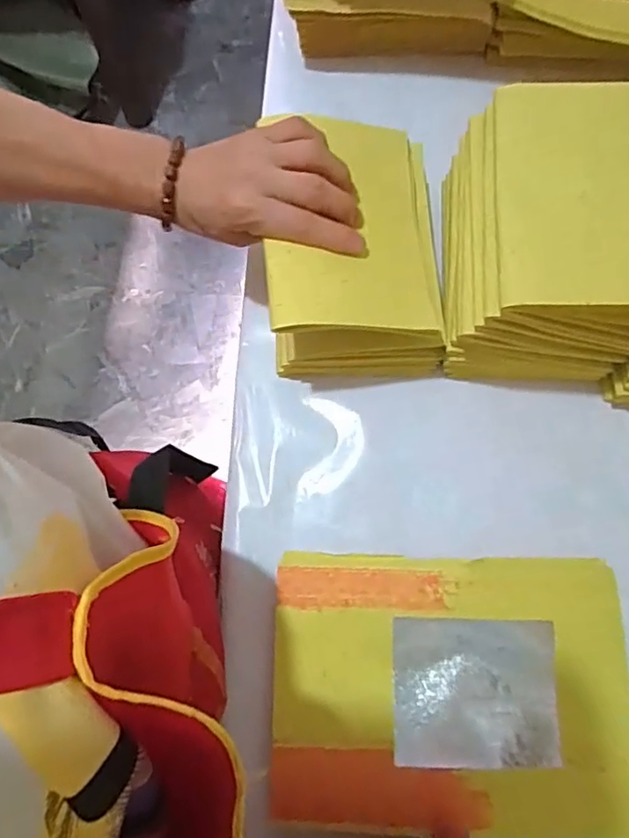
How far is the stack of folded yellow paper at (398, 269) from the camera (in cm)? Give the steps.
Edges: (354, 122), (354, 377)
True span ≈ 17.8 cm
Apparent span = 377 − 122 = 255 px
Focal length ≈ 590 px
Depth = focal length × true span / apparent span = 590 × 17.8 / 255 = 41.2 cm
